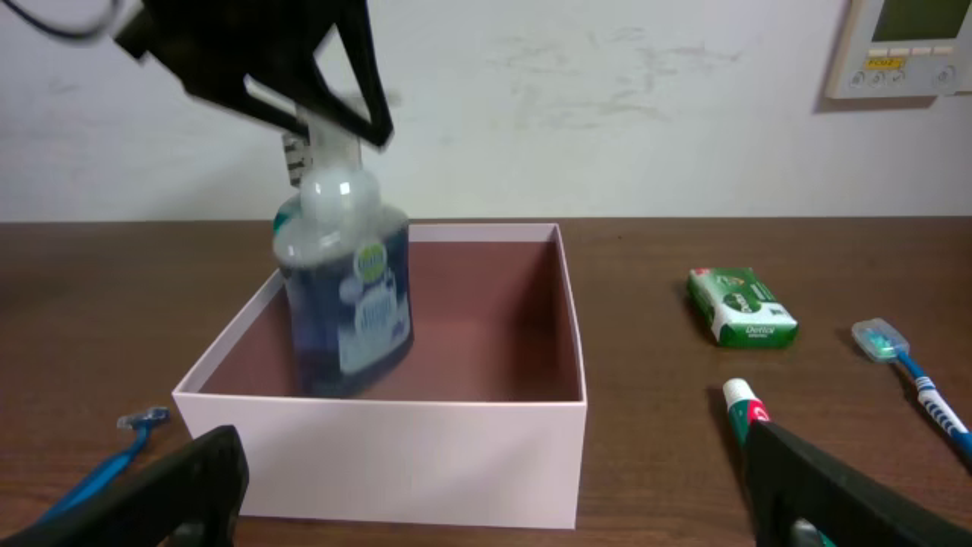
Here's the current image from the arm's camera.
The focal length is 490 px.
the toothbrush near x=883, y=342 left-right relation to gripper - right
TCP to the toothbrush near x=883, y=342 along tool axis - 24cm
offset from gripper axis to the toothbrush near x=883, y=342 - right by 30cm, down by 13cm
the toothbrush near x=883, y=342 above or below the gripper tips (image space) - above
